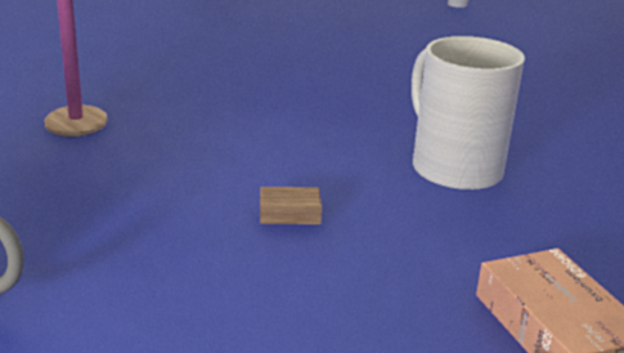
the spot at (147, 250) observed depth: 58.9 centimetres
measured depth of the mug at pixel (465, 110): 66.1 centimetres
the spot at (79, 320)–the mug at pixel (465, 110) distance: 34.6 centimetres
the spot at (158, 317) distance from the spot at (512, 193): 32.8 centimetres
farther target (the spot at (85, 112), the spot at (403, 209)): the spot at (85, 112)
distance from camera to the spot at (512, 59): 69.2 centimetres
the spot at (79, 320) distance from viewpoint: 51.7 centimetres
